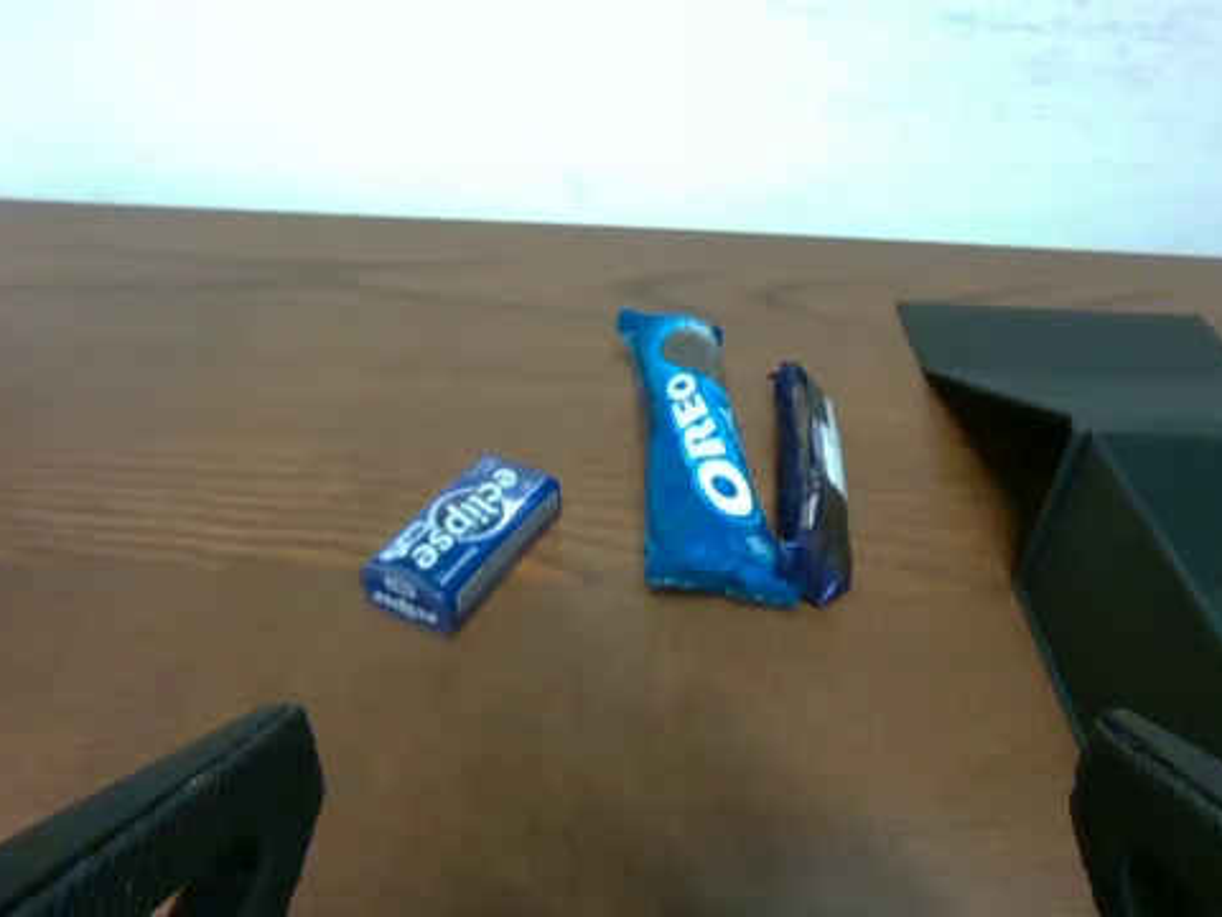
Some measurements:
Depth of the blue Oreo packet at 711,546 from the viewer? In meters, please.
0.301m
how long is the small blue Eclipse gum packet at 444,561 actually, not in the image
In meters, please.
0.078m
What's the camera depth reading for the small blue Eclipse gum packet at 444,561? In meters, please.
0.298m
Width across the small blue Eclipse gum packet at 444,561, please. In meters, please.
0.038m
